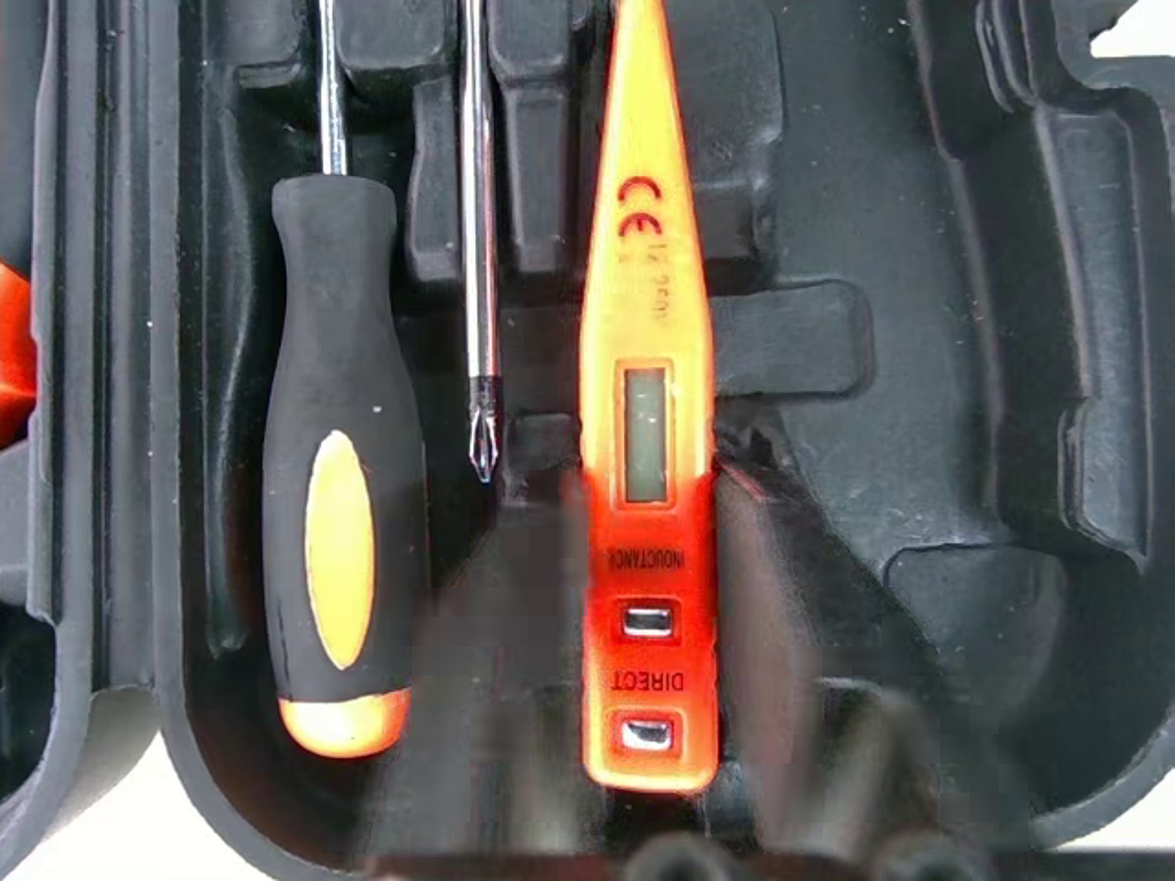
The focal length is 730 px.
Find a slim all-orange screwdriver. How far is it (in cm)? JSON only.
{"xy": [649, 402], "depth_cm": 9.0}
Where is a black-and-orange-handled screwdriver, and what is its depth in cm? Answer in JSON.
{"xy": [340, 533], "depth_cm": 9.8}
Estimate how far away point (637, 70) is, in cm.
9.2
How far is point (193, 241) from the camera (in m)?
0.102
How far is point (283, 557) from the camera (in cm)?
9.8
